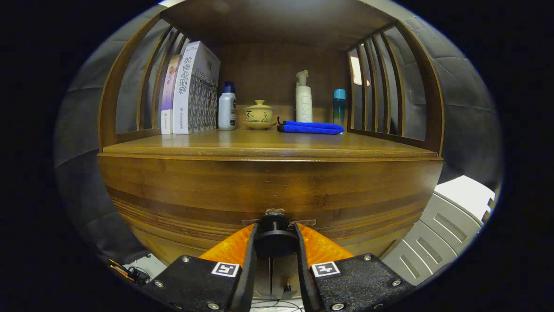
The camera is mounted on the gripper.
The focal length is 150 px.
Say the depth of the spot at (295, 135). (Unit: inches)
10 inches.

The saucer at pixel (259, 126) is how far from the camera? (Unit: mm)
348 millimeters.

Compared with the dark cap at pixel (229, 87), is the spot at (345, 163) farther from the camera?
Nope.

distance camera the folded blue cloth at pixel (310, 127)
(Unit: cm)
31 centimeters.

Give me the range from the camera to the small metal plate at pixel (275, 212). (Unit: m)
0.14 meters.

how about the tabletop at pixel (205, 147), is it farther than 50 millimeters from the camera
Yep.

